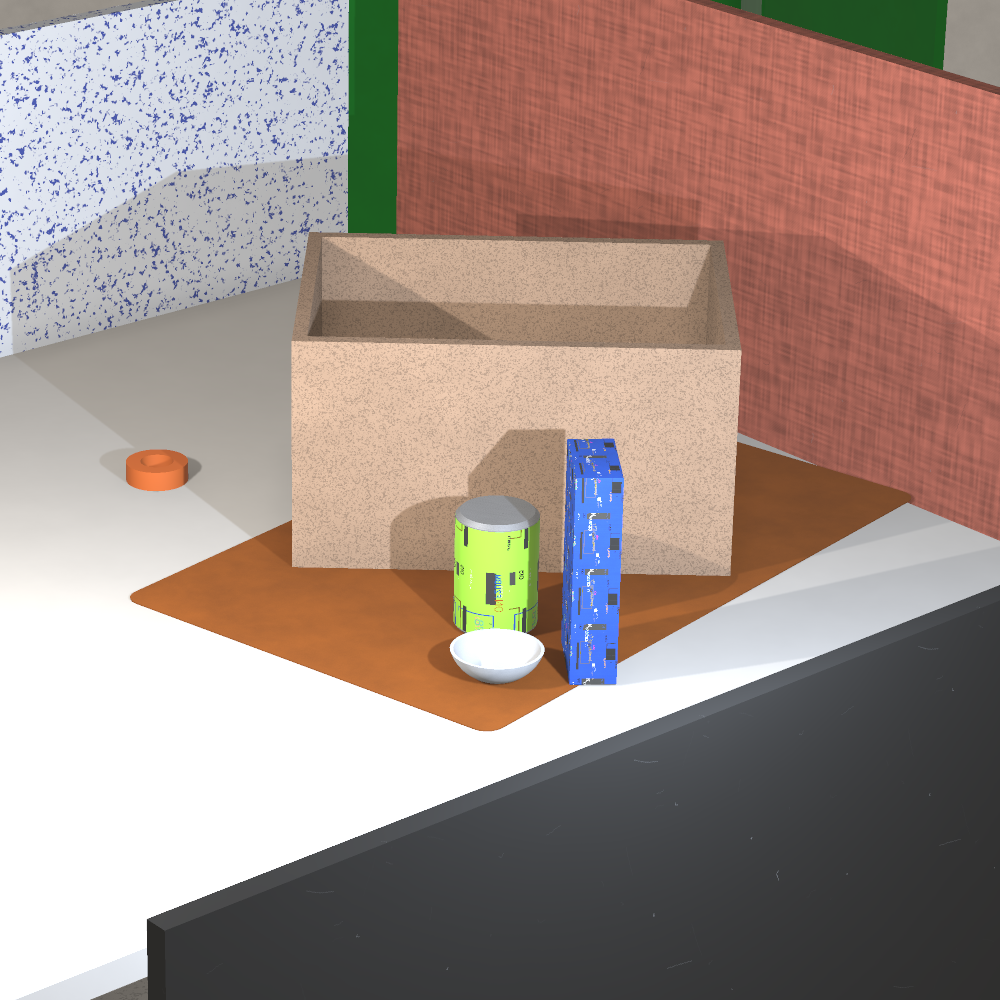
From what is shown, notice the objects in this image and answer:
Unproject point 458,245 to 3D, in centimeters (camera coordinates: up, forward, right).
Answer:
(24.5, 347.5, -4.0)

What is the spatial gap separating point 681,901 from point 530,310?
3.050 feet

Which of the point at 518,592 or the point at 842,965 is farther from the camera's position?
the point at 518,592

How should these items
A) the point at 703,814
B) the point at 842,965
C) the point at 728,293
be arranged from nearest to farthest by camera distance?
1. the point at 703,814
2. the point at 842,965
3. the point at 728,293

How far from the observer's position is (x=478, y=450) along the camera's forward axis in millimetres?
3248

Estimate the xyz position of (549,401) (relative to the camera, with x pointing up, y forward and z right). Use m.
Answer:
(0.088, 3.230, 0.044)

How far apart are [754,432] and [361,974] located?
4.468ft

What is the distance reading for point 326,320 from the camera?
350.5 cm

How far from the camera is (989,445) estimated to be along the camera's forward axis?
3504 mm

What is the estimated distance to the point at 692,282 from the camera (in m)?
3.489

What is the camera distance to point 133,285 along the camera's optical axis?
386.4cm

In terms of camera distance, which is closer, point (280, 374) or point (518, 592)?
point (518, 592)

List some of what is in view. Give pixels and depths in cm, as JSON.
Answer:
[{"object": "bowl", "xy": [497, 654], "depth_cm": 311.7}]

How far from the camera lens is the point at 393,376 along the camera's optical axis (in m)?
3.221

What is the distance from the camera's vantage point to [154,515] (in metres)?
3.400

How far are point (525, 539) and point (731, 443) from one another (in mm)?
236

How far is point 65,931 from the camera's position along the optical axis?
268.1 centimetres

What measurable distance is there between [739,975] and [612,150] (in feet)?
4.132
